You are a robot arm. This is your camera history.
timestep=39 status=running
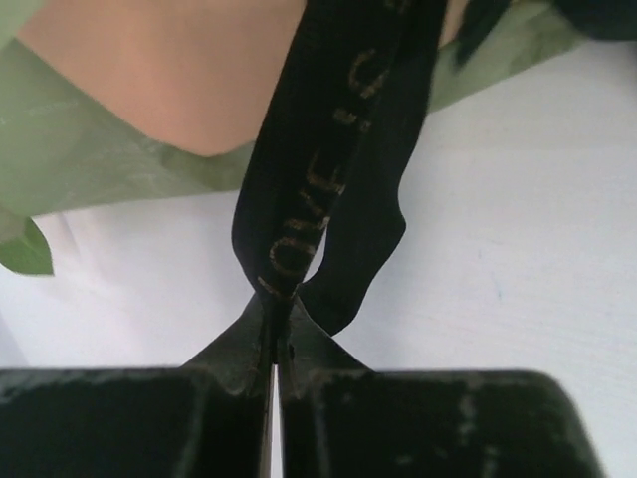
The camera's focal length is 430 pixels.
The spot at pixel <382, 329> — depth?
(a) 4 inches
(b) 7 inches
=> (b)
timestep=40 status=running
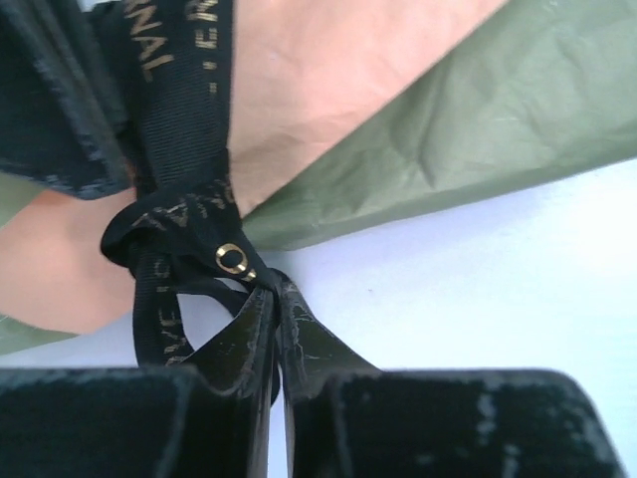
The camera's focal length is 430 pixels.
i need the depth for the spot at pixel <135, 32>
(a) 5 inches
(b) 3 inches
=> (a)
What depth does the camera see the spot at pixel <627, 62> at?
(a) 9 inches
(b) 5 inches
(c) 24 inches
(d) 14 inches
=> (b)
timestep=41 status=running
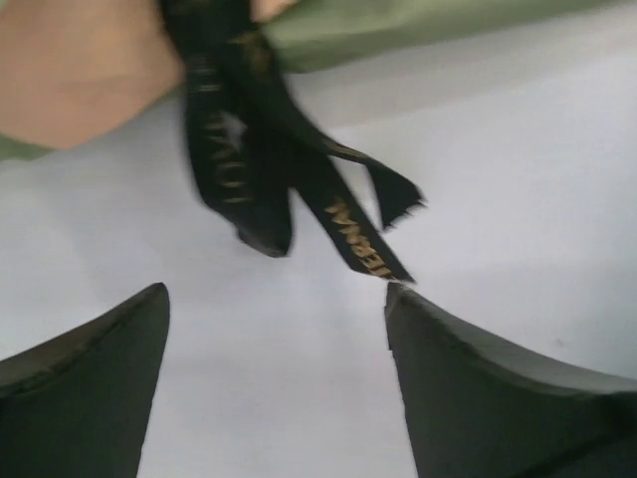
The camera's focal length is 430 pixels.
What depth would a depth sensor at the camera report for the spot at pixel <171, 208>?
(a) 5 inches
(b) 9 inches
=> (b)
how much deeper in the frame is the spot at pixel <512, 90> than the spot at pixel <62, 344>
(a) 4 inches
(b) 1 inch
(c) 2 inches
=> (a)
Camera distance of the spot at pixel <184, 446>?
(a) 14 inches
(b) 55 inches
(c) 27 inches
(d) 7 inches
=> (a)
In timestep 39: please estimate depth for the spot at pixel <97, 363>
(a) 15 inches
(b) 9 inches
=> (a)
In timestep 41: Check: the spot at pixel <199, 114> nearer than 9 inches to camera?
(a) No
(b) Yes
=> (b)
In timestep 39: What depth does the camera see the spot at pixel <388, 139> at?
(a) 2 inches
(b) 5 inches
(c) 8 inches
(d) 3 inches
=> (b)
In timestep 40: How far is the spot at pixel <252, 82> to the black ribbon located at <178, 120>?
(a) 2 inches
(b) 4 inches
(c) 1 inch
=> (c)
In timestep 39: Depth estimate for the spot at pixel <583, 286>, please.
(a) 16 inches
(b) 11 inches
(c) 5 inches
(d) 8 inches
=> (c)
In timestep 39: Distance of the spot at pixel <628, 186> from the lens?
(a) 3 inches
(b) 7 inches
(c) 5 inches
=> (c)
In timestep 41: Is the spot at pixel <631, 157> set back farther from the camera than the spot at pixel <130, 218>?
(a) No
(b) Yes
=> (a)
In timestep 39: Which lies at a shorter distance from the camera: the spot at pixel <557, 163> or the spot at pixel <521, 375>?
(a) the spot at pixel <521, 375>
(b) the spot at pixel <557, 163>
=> (a)
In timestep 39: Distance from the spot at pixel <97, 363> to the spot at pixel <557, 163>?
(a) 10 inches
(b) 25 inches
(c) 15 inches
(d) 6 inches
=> (c)
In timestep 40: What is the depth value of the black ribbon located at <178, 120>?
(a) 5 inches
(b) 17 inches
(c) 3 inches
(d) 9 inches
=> (a)
